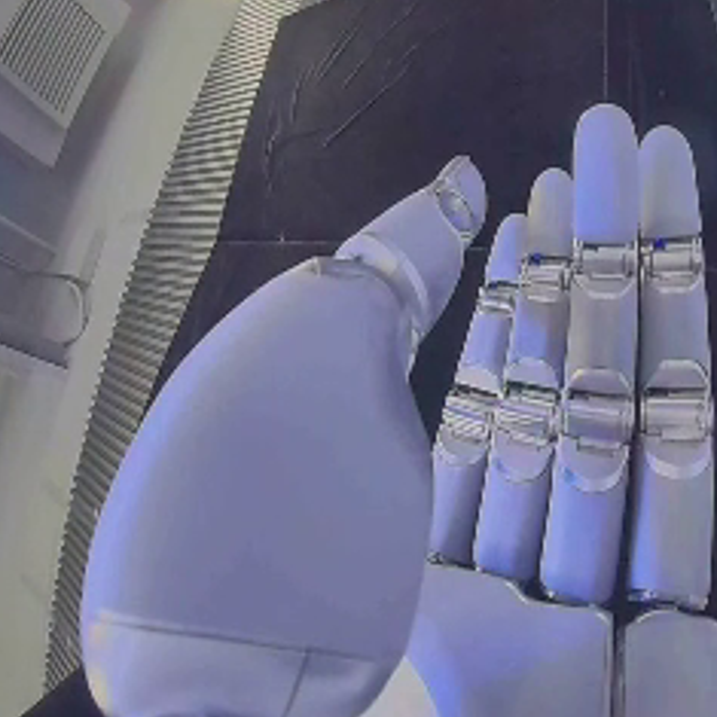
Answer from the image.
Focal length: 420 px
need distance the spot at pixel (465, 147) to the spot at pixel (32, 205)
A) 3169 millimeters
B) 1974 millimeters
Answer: B
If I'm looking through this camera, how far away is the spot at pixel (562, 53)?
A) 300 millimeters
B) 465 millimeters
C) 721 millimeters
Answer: C
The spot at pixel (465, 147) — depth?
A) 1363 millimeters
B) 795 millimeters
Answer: B
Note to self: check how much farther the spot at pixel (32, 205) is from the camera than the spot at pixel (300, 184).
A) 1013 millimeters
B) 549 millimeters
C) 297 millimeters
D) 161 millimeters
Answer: B
